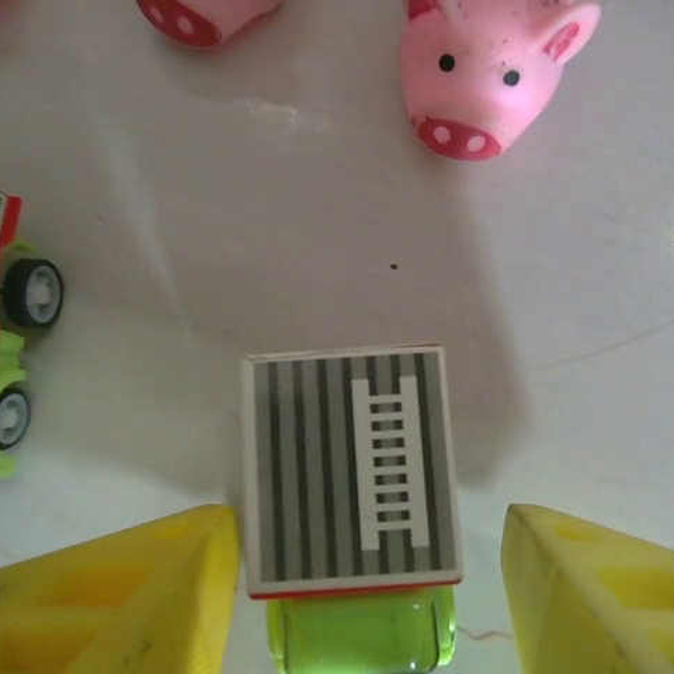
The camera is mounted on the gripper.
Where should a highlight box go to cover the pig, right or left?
right
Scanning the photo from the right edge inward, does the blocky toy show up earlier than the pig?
no
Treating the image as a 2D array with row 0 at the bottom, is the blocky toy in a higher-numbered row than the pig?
no
